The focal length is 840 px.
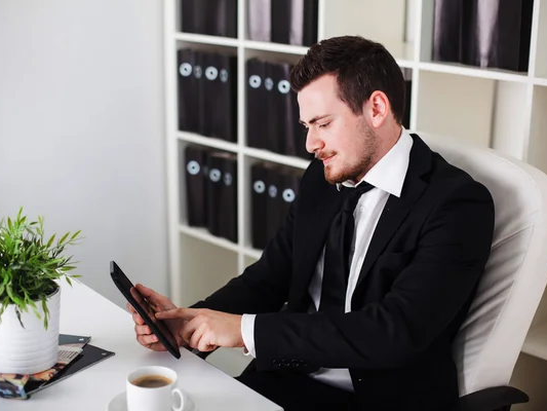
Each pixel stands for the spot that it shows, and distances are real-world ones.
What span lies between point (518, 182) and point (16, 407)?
1001 mm

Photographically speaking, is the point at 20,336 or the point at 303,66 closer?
the point at 20,336

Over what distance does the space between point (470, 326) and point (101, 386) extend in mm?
735

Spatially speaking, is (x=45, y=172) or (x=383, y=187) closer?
(x=383, y=187)

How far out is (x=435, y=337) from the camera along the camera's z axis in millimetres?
1612

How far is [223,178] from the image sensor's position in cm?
304

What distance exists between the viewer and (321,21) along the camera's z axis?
8.39 ft

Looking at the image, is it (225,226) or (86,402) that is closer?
(86,402)

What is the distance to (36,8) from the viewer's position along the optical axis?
2.77 metres

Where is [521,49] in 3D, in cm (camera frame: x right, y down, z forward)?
(65, -40, 217)

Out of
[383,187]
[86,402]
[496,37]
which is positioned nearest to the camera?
[86,402]

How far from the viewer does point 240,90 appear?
9.45ft

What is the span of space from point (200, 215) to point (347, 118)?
60.2 inches

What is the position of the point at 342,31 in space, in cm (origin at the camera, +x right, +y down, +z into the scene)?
(21, -54, 260)

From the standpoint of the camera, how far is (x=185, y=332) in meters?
1.59

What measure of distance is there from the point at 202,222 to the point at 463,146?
156 cm

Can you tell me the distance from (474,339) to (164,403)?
682mm

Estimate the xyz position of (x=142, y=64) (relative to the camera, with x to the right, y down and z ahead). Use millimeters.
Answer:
(-485, -521, 3091)

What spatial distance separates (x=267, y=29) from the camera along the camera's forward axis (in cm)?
276

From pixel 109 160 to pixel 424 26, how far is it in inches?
51.9

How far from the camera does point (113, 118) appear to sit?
3.05 meters

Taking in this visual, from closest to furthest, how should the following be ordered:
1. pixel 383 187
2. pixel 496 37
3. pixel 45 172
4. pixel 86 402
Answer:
1. pixel 86 402
2. pixel 383 187
3. pixel 496 37
4. pixel 45 172

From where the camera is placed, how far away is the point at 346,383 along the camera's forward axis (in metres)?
1.79
